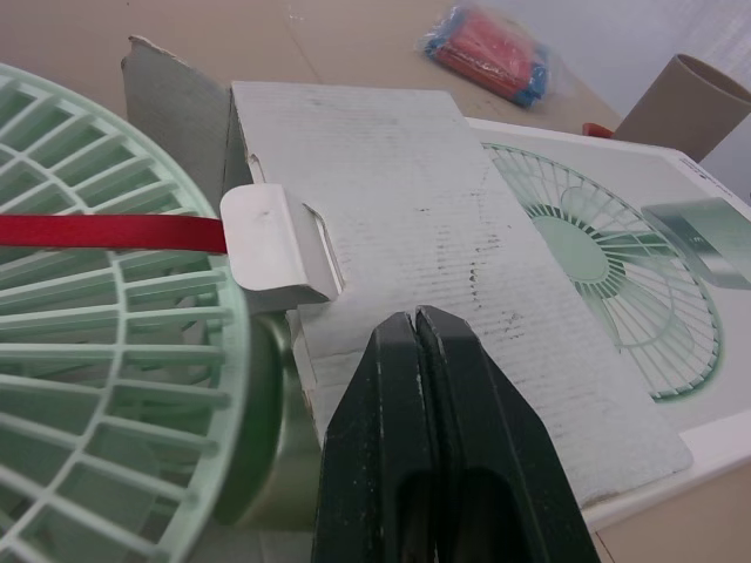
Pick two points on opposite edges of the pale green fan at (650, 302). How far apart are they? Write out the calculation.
Physical size ≈ 9.9 cm
Edges: (553, 162), (705, 382)
Apparent size = √((705 − 553)² + (382 − 162)²) = 267 px
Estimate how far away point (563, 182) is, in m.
0.185
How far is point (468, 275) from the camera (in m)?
0.127
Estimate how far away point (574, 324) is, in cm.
12.7
